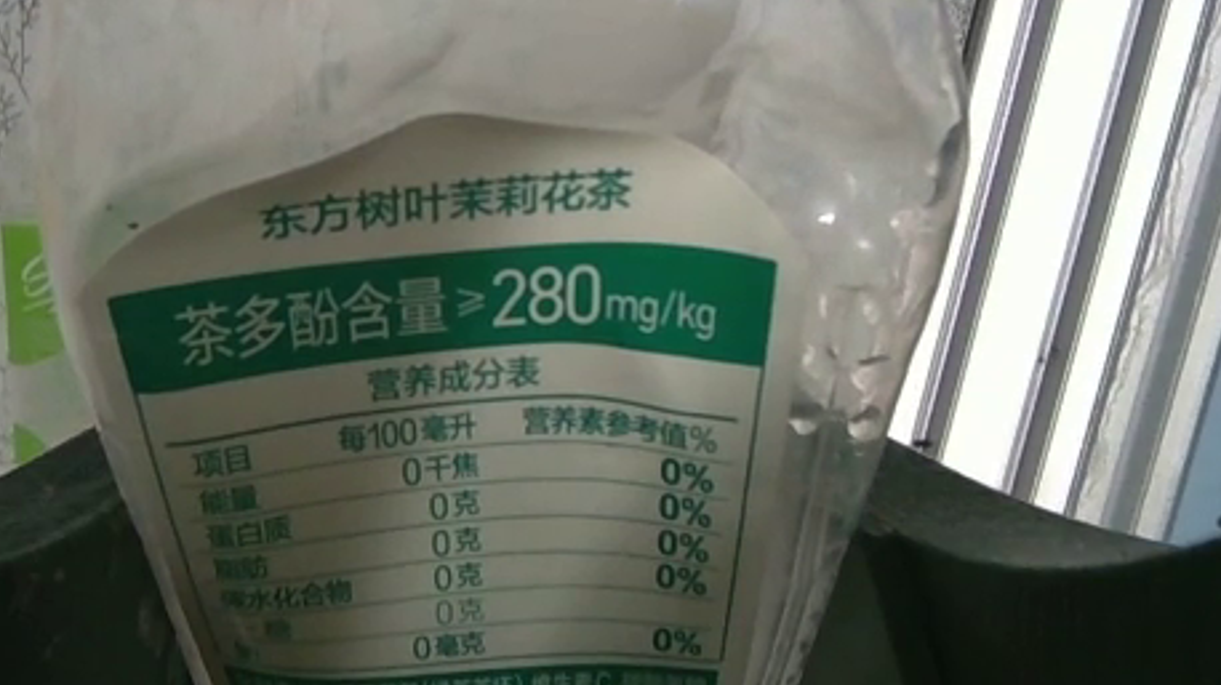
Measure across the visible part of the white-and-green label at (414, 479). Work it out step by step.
Physical size ≈ 4.1 cm
Endpoints: (145, 479), (758, 479)
Size in pixels = 758 - 145 = 613 px
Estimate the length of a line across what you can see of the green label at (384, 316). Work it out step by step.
Physical size ≈ 4.0 cm
Endpoints: (116, 330), (771, 298)
Size in pixels = √((771 - 116)² + (330 - 298)²) = 656 px
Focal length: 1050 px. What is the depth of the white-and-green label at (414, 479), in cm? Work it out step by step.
Depth = focal length × physical size / size in pixels = 1050 × 4.1 / 613 = 7.0 cm
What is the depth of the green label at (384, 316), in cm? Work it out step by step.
Depth = focal length × physical size / size in pixels = 1050 × 4.0 / 656 = 6.4 cm
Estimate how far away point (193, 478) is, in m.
0.068
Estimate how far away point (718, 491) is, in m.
0.071
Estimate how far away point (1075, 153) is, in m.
0.311
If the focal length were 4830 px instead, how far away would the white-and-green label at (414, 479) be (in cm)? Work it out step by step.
Depth = focal length × physical size / size in pixels = 4830 × 4.1 / 613 = 32.3 cm
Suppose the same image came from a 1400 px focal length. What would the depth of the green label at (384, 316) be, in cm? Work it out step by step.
Depth = focal length × physical size / size in pixels = 1400 × 4.0 / 656 = 8.5 cm
